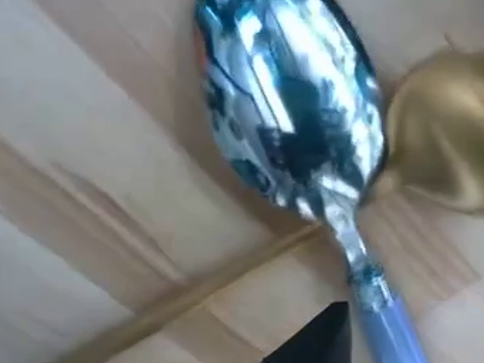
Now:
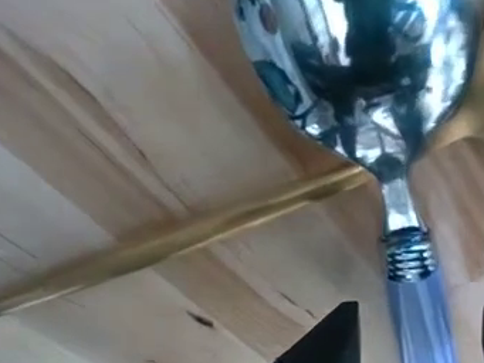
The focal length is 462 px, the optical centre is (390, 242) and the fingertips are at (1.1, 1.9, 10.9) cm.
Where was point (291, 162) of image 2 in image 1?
[267, 229]
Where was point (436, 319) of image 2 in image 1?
[408, 348]
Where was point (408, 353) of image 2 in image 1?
out of view
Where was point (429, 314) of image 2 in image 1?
[400, 343]
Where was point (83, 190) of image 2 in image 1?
[107, 275]
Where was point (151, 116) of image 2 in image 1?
[159, 210]
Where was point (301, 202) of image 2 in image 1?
[277, 256]
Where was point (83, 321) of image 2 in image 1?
out of view
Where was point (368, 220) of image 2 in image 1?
[334, 267]
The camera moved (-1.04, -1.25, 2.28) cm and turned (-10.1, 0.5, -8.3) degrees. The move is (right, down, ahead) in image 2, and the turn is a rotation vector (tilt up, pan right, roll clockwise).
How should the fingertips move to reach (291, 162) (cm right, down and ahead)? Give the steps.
In image 1: (267, 229)
Lens distortion: small
Corrected for the turn = (267, 229) rotated by (10.1, -0.5, 8.3) degrees = (269, 128)
Shift in y = 128 - 162 = -34 px
Pixels from centre = 128 - 242 = -114 px
Depth = (focal length * move down - pixels from centre * move ahead) / shift = (462 * (-1.25) - (-114) * 2.28) / (-34) = (-577.5 - (-259.92)) / (-34) = -317.58 / (-34) = 9.3 cm
Right of the camera = (x - centre x) * depth / focal length = (291 - 390) * 9.3 / 462 = -2.0 cm
Down from the camera = (y - centre y) * depth / focal length = (162 - 242) * 9.3 / 462 = -1.6 cm
Offset = (right, down, depth) - fingertips = (-2.0, -1.6, 9.3) - (1.1, 1.9, 10.9) = (-3.1, -3.5, -1.6) cm
Between the fingers? no
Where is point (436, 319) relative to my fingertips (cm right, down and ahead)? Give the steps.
In image 1: (408, 348)
Lens distortion: small
Corrected for the turn = (408, 348) rotated by (10.1, -0.5, 8.3) degrees = (394, 266)
Shift in y = 266 - 319 = -53 px
Pixels from centre = 266 - 242 = 24 px
Depth = (focal length * move down - pixels from centre * move ahead) / shift = (462 * (-1.25) - 24 * 2.28) / (-53) = (-577.5 - 54.72) / (-53) = -632.22 / (-53) = 11.9 cm
Right of the camera = (x - centre x) * depth / focal length = (436 - 390) * 11.9 / 462 = 1.2 cm
Down from the camera = (y - centre y) * depth / focal length = (319 - 242) * 11.9 / 462 = 2.0 cm
Offset = (right, down, depth) - fingertips = (1.2, 2.0, 11.9) - (1.1, 1.9, 10.9) = (0.1, 0.1, 1.0) cm
Between the fingers? maybe
